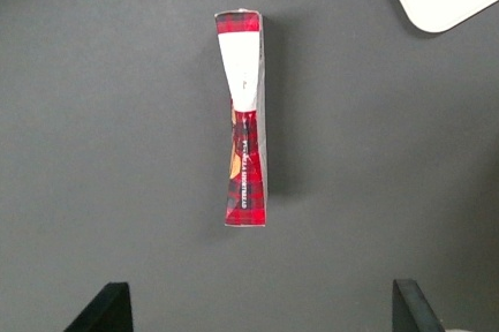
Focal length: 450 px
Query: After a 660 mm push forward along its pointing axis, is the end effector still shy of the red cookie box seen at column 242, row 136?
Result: No.
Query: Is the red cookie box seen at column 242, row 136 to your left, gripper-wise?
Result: Yes.
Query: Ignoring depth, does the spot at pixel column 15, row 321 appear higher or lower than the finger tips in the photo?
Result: Lower.
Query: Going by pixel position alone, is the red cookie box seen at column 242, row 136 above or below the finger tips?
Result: Above.
